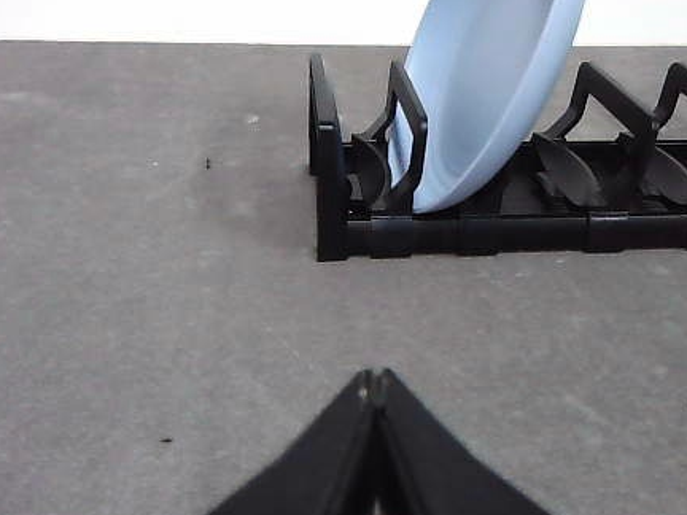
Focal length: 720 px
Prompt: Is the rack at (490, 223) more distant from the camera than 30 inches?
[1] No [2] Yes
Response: 1

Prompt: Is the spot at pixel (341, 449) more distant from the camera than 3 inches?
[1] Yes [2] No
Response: 1

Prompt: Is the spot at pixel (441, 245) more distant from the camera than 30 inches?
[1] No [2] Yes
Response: 1

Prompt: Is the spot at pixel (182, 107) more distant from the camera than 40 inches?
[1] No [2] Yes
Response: 1

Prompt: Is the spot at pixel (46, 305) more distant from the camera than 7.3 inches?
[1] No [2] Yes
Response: 2

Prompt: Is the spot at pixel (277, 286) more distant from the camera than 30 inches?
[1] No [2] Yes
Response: 1

